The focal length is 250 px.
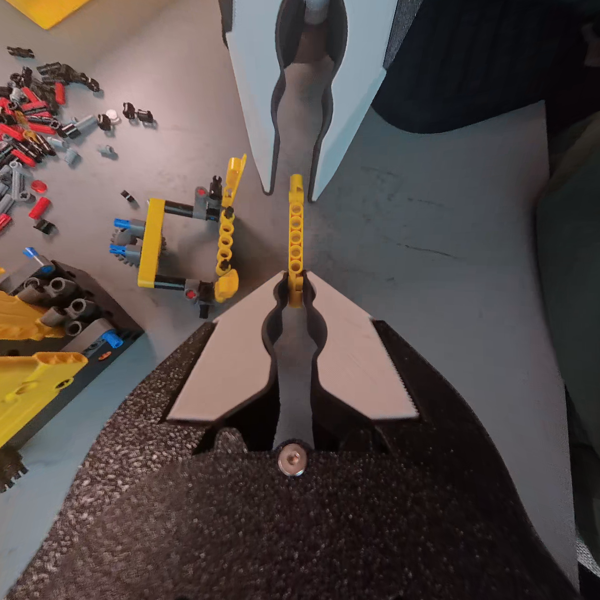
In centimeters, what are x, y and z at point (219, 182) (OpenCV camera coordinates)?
(-4.7, -6.9, 14.8)

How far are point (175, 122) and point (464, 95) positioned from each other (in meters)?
0.212

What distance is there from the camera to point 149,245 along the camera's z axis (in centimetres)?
12.7

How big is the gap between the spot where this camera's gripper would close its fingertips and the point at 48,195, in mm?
182

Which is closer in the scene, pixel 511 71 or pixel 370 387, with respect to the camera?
pixel 370 387

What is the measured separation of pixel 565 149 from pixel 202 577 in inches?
12.23

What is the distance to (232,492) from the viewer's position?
4.7 cm

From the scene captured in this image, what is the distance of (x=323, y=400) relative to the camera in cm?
7.2

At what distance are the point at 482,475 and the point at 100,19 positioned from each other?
36.6cm

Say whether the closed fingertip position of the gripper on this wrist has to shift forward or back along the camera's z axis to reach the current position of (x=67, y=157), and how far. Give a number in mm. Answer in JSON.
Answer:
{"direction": "forward", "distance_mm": 19}

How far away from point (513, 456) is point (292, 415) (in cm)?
13.4

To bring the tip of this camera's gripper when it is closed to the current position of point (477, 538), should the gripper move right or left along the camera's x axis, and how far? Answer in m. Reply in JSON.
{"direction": "right", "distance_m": 0.030}

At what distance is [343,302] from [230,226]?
7.5cm

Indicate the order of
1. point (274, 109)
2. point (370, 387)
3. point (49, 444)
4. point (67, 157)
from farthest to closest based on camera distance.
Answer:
point (67, 157)
point (49, 444)
point (274, 109)
point (370, 387)

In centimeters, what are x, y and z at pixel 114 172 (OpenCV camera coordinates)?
(-13.1, -9.0, 17.8)

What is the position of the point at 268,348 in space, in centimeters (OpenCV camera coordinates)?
(-1.1, 1.6, 8.6)

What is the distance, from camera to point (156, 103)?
0.191 m

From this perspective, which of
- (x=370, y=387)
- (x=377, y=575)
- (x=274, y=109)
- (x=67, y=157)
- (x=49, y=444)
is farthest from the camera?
(x=67, y=157)

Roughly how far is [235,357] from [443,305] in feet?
0.482

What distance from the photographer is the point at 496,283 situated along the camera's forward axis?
0.173 meters

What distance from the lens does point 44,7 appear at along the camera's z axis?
0.185m

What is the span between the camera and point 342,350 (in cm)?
8.4

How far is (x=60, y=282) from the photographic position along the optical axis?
0.423ft

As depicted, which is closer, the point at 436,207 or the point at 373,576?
the point at 373,576

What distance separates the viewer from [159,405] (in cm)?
6.6

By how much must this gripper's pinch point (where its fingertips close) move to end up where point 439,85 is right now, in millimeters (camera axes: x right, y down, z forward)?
(100, -139, 28)
